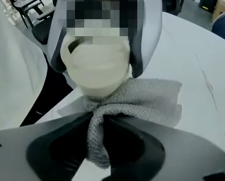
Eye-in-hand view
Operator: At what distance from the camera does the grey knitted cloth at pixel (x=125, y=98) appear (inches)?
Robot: about 4.3 in
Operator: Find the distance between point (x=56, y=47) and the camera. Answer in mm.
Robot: about 80 mm
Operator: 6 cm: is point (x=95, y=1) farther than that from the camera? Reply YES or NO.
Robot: YES
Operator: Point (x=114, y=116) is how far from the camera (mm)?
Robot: about 99 mm
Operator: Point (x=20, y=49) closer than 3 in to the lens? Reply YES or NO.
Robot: NO
